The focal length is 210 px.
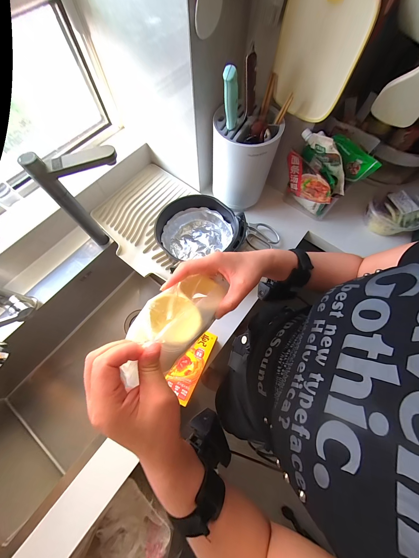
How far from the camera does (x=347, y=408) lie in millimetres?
166

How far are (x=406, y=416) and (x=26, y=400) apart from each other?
0.999 m

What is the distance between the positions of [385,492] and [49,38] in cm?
98.5

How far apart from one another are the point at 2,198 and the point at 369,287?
2.641 ft

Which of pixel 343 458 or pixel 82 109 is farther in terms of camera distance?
pixel 82 109

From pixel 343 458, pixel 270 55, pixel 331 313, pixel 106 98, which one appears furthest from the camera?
pixel 106 98

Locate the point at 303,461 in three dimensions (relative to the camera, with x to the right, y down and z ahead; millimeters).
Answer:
(77, 150, 170)

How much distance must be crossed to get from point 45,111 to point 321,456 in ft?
3.524

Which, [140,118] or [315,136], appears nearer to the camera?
[315,136]

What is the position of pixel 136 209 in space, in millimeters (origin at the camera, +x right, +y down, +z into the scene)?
(-243, -233, 689)

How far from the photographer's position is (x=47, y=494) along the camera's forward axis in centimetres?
53.9

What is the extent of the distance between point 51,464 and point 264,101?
3.961 feet

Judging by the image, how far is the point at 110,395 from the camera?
0.532 ft

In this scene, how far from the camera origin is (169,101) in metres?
0.544

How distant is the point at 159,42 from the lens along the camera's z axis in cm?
41.8

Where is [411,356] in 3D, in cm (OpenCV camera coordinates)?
(15.1, 5.7, 15.4)

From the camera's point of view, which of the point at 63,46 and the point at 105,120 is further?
the point at 105,120

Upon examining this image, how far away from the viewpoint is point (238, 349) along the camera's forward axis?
449 millimetres

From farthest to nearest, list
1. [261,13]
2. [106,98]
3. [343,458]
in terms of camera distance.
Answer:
[106,98] > [261,13] > [343,458]

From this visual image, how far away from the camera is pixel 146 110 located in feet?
2.016

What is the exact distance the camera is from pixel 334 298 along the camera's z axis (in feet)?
0.767

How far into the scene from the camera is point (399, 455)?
132 millimetres

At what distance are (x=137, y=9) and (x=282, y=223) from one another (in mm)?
581
